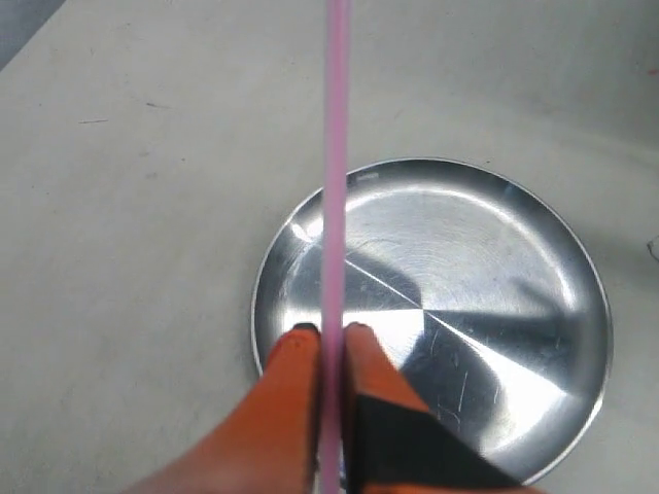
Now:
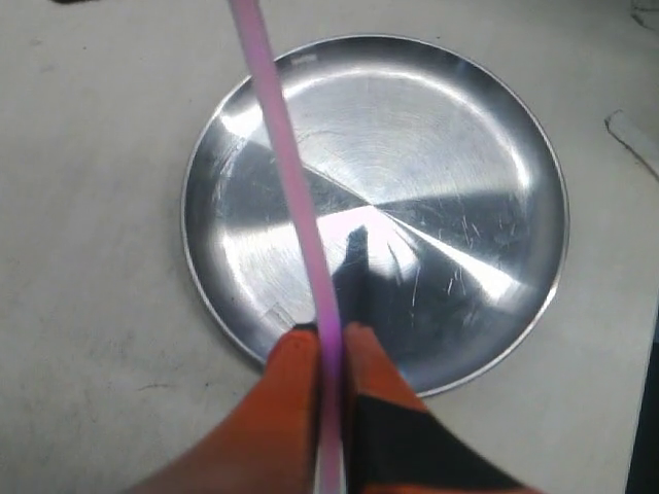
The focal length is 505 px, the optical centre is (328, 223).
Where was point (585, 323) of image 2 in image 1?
[631, 442]
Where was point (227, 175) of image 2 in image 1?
[293, 274]
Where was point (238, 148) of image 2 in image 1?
[304, 250]
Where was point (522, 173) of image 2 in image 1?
[567, 289]
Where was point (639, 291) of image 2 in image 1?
out of view
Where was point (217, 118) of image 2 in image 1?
[289, 225]
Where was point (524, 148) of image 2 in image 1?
[568, 266]
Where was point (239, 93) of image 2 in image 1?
[310, 203]
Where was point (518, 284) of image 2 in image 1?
[564, 397]
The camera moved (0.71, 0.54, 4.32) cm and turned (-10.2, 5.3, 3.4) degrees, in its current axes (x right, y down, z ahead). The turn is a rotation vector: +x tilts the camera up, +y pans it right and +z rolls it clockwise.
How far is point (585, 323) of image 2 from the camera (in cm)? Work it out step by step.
Same point in image 1: (631, 442)
Lens distortion: small
Without the rotation = (631, 442) rotated by (10.2, -5.3, -3.4) degrees = (565, 319)
Disparity in x = 565 - 585 = -20 px
Pixels from centre = 565 - 328 = 237 px
Depth = (focal length * move right - pixels from centre * move ahead) / disparity = (505 * 0.71 - 237 * 4.32) / (-20) = (358.55 - 1023.84) / (-20) = -665.29 / (-20) = 33.3 cm
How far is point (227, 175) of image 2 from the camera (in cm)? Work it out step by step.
Same point in image 1: (293, 274)
Lens distortion: small
Without the rotation = (293, 274) rotated by (10.2, -5.3, -3.4) degrees = (246, 187)
Disparity in x = 246 - 227 = 19 px
Pixels from centre = 246 - 328 = -82 px
Depth = (focal length * move right - pixels from centre * move ahead) / disparity = (505 * 0.71 - (-82) * 4.32) / 19 = (358.55 - (-354.24)) / 19 = 712.79 / 19 = 37.5 cm
